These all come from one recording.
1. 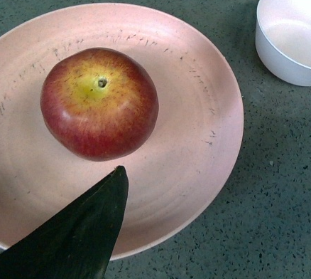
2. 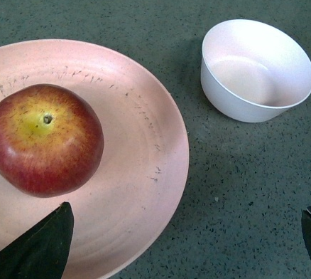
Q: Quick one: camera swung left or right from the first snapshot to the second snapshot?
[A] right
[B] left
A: A
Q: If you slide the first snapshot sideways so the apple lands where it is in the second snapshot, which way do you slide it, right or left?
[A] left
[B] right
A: A
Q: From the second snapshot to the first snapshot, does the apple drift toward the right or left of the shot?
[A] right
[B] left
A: A
